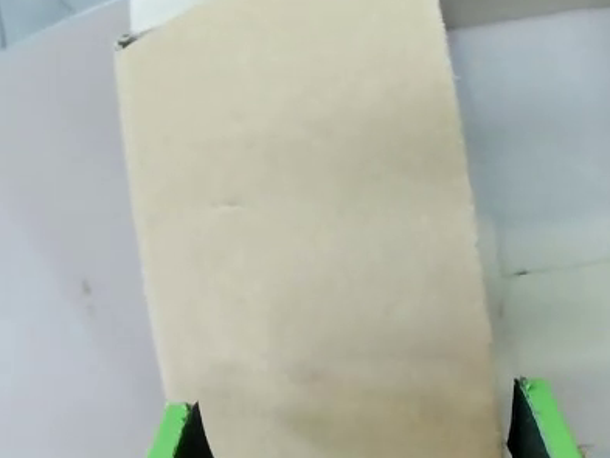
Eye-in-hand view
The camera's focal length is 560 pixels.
What's the distance between the spot at <365, 292> and the spot at <218, 419> (millimeters)? Tell me briefly.

76 mm or so.

How far does the spot at <334, 112> lie from the point of view of this shot (millimeters)? Tell me briefly.

Estimated at 147 mm.

Check which of the spot at <100, 444> and the spot at <336, 129> is farther from the camera. Tell me briefly.

The spot at <100, 444> is more distant.

What depth does the camera see the spot at <472, 433> at (millimeters)? Tell me briefly.

136 mm, roughly.

Estimate the distance between the camera and the spot at <365, 292>. Report lengths in millimeters. Tell me briefly.

The spot at <365, 292> sits about 148 mm away.

What is the depth value of the spot at <382, 52> (millimeters)? Tell me briefly.

The spot at <382, 52> sits about 138 mm away.

How far apart, point to point, are the spot at <472, 433> and the spot at <100, 444> (millimeters)? Tell me briefly.

My estimate is 282 mm.

From the camera, how far is the spot at <218, 419> (millimeters)? Tell me briefly.

It's 184 mm away.

